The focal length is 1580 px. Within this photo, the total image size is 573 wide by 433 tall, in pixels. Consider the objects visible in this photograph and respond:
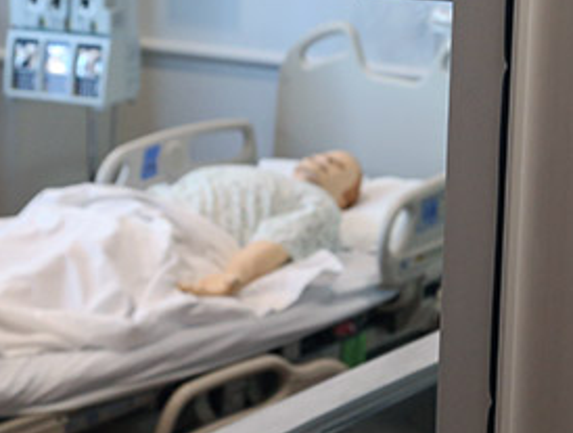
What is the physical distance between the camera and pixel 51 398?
328cm

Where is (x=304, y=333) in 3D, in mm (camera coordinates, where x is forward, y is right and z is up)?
(3826, 42, -282)

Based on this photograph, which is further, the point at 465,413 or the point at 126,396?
the point at 126,396

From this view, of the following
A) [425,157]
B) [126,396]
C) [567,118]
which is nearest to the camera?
[567,118]

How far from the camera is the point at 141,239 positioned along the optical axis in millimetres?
3752

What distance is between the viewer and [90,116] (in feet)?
16.4

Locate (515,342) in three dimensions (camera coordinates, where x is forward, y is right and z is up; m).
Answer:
(1.04, 0.15, -0.08)

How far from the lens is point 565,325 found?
3.35 feet

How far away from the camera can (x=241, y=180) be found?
4154 millimetres

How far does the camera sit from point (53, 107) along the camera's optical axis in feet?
17.9

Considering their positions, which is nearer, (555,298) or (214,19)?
(555,298)

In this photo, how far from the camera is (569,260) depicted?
3.31 feet

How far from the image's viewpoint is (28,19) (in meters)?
4.88

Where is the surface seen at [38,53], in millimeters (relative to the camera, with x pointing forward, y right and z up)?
(4871, -769, 506)

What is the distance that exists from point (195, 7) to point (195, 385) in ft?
6.86

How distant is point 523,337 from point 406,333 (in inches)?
125

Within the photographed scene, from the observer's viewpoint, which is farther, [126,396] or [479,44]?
[126,396]

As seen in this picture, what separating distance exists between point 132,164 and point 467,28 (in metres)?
3.37

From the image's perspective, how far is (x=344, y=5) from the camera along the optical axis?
4967 mm

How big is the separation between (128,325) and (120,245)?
12.7 inches

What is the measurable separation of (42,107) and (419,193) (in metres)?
1.96

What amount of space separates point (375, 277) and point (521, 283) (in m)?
2.98

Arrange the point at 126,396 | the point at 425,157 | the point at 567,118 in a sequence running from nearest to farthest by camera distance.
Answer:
the point at 567,118 < the point at 126,396 < the point at 425,157
